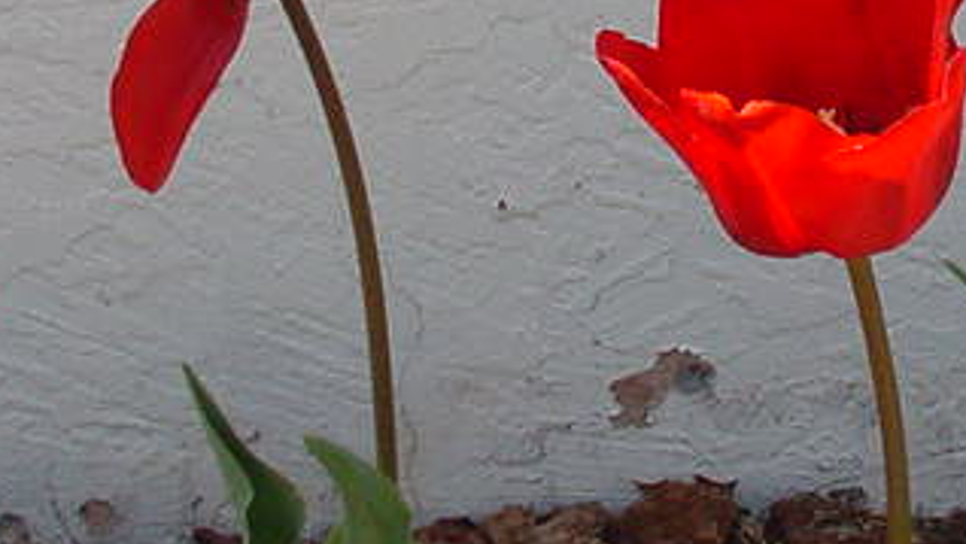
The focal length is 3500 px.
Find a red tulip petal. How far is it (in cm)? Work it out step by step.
Pixel: (827, 171)
Opposite edges: (703, 180), (955, 162)
Span in pixels = sqrt((955 - 703)^2 + (180 - 162)^2) = 253 px
Physical span ≈ 6.0 cm
Depth = focal length * physical span / span in pixels = 3500 * 6.0 / 253 = 83.0 cm
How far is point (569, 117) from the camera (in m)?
1.288
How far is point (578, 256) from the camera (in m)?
1.313
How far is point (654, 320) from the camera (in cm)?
132.7
